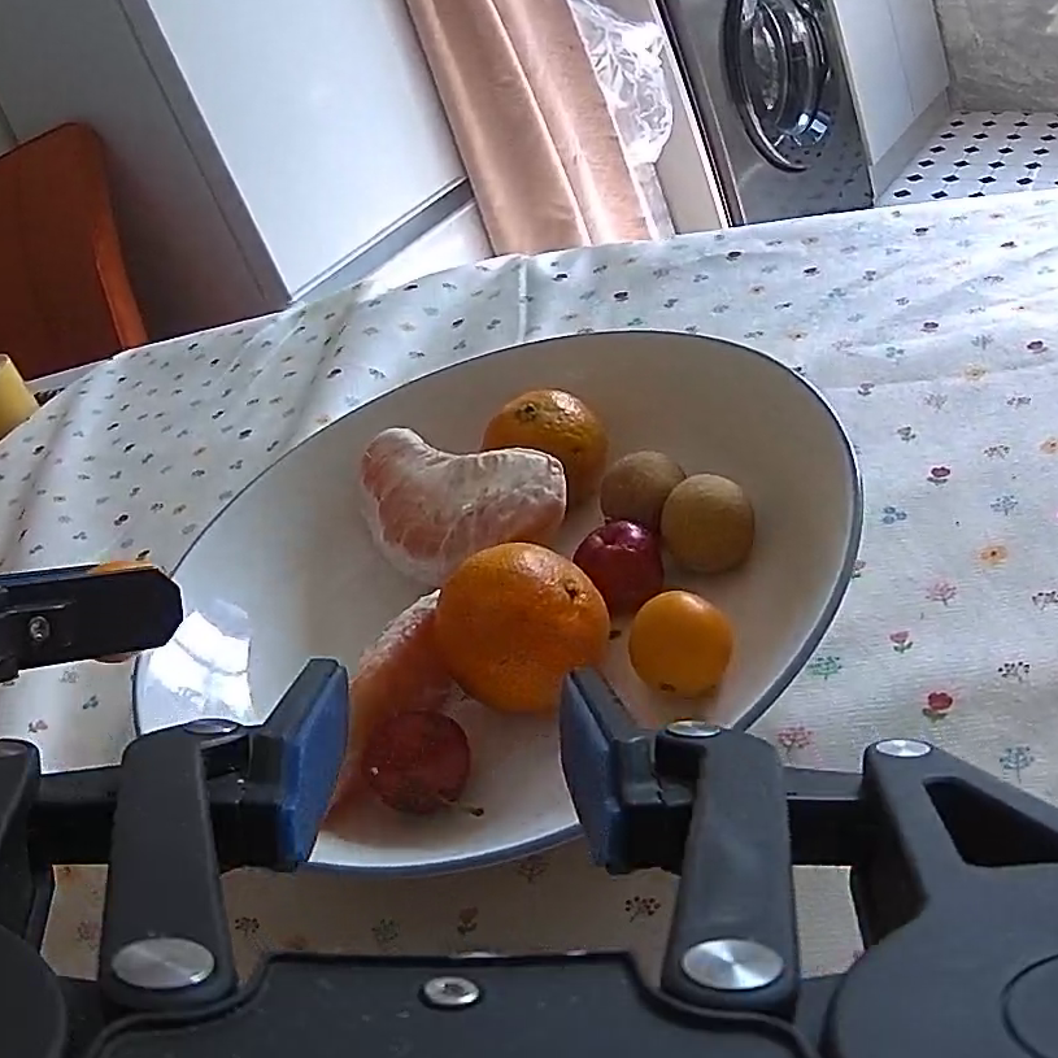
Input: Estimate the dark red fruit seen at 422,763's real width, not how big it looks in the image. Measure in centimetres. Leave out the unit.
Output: 2.6
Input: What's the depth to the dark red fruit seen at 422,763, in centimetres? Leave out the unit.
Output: 21.9
